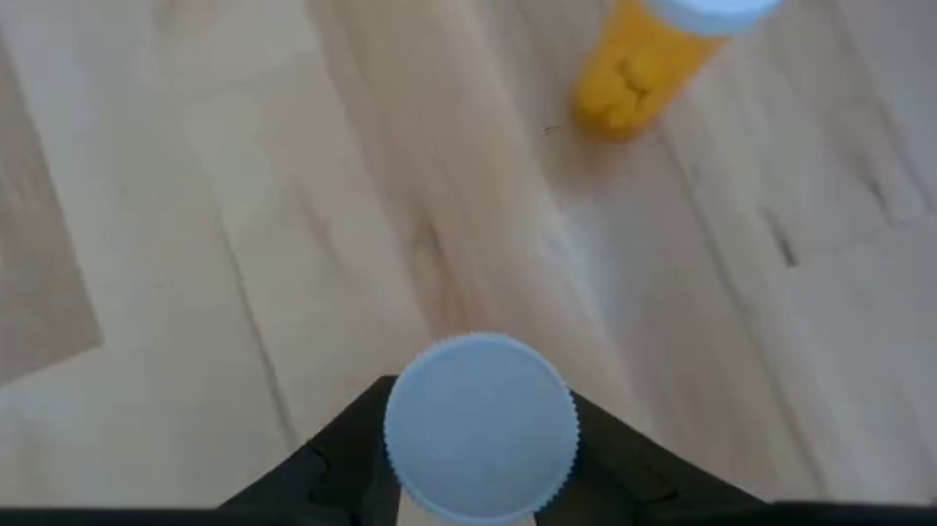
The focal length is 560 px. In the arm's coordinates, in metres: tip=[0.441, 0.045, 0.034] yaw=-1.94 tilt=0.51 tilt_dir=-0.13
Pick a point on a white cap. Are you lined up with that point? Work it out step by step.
White cap: at (479, 419)
Spot straight below the gripper: (459, 397)
Gap right in the image ≈ 0.004 m
Gap up in the image ≈ -0.002 m
Image right, in the arm's axes = (cos(yaw), sin(yaw)) = (cos(-1.94), sin(-1.94)) = (-0.361, -0.933)
Image up, in the arm's axes = (-sin(yaw), cos(yaw)) = (0.933, -0.361)
Move = gap right * image right + gap up * image up = 0.004 * (-0.361, -0.933) + (-0.002) * (0.933, -0.361) = (-0.003, -0.003) m
Target = tip + move = (0.441, 0.045) + (-0.003, -0.003) = (0.438, 0.042) m
Distance to move = sqrt((-0.003)^2 + (-0.003)^2) = 0.004 m
Lined up (within 0.02 m)? 0.004 < 0.02, so yes
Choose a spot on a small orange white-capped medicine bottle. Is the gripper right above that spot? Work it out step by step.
Small orange white-capped medicine bottle: at (668, 29)
Spot straight below the gripper: (459, 397)
Gap right in the image ≈ 0.037 m
Gap up in the image ≈ 0.064 m
Image right, in the arm's axes = (cos(yaw), sin(yaw)) = (cos(-1.94), sin(-1.94)) = (-0.361, -0.933)
Image up, in the arm's axes = (-sin(yaw), cos(yaw)) = (0.933, -0.361)
Move = gap right * image right + gap up * image up = 0.037 * (-0.361, -0.933) + 0.064 * (0.933, -0.361) = (0.046, -0.058) m
Target = tip + move = (0.441, 0.045) + (0.046, -0.058) = (0.487, -0.013) m
Distance to move = sqrt(0.046^2 + (-0.058)^2) = 0.074 m
Lined up (within 0.02 m)? 0.074 >= 0.02, so no
